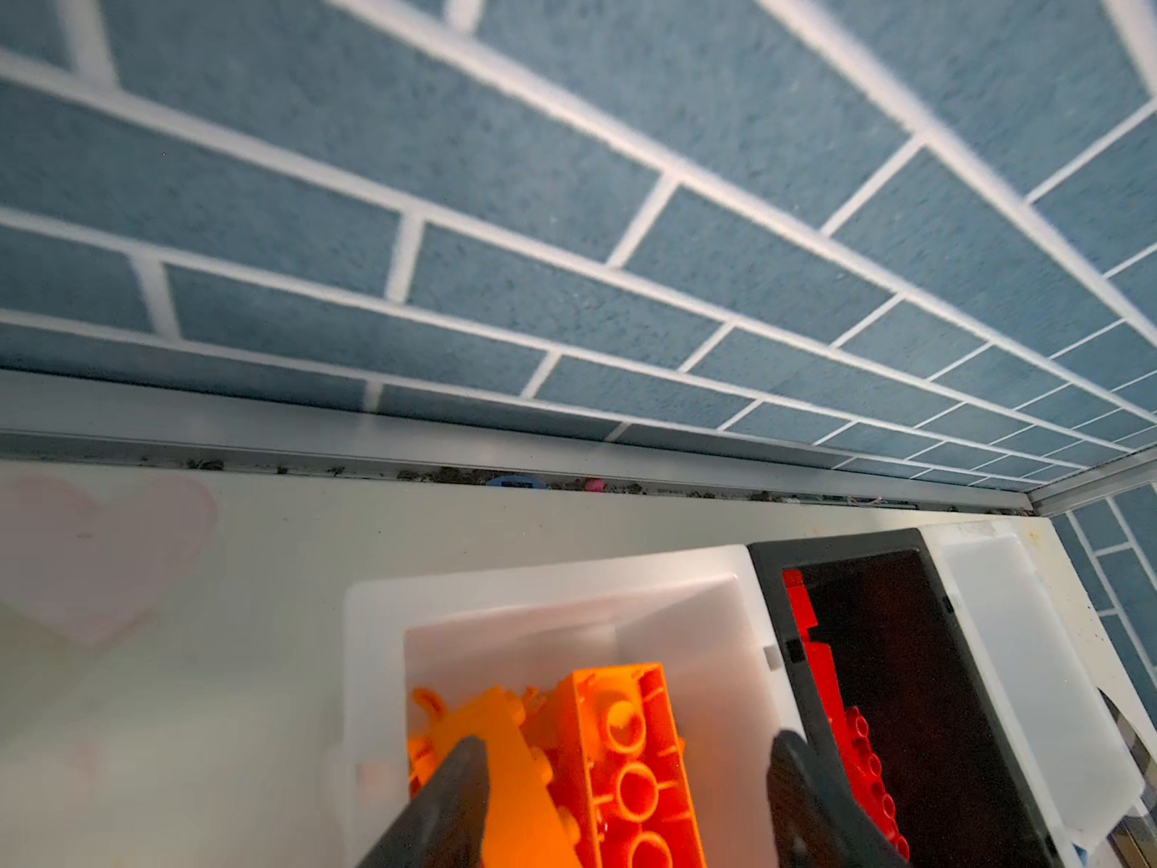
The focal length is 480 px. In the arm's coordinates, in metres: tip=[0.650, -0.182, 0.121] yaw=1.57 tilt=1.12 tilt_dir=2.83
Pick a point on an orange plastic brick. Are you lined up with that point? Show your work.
Orange plastic brick: at (602, 728)
Spot straight below the gripper: (540, 752)
Error right in the picture ≈ 0.022 m
Error up in the picture ≈ 0.007 m
Picture right, in the arm's axes = (cos(yaw), sin(yaw)) = (cos(1.57), sin(1.57)) = (0.001, 1.000)
Picture up, in the arm's axes = (-sin(yaw), cos(yaw)) = (-1.000, 0.001)
Move = error right · picture right + error up · picture up = 0.022 · (0.001, 1.000) + 0.007 · (-1.000, 0.001) = (-0.007, 0.022) m
Target = tip + move = (0.650, -0.182) + (-0.007, 0.022) = (0.643, -0.160) m
Length of the move = √((-0.007)² + 0.022²) = 0.023 m
Lined up (within 0.02 m)? 0.023 ≥ 0.02, so no
